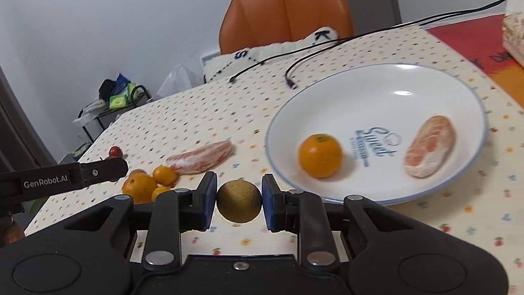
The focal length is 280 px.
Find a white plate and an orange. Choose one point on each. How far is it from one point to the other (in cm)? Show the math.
White plate: at (383, 103), depth ≈ 27.4 cm
Orange: at (320, 151), depth ≈ 21.3 cm
Offset across the image ≈ 10.2 cm
Depth offset = 27.4 - 21.3 = 6.1 cm
Distance = √(offset across the image² + depth offset²) = √(10.2² + 6.1²) = 11.9 cm
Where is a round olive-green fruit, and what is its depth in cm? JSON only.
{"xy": [238, 198], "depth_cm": 12.0}
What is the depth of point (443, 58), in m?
0.32
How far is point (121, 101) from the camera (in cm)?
181.5
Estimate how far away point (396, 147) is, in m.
0.22
